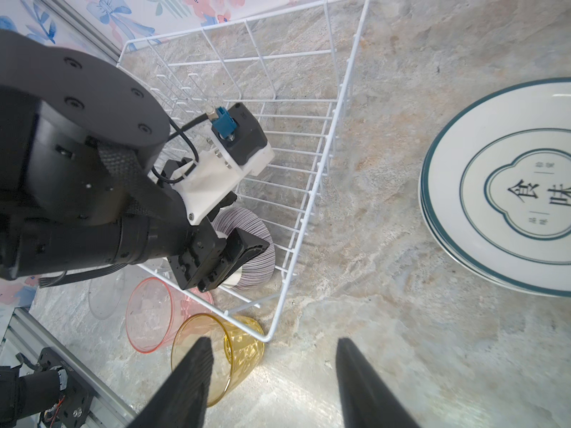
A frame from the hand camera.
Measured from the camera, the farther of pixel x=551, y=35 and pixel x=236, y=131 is pixel x=551, y=35.
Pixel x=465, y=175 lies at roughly 249 mm from the camera.
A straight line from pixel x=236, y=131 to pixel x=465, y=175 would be 229 mm long.
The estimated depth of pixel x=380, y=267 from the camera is 286 mm.
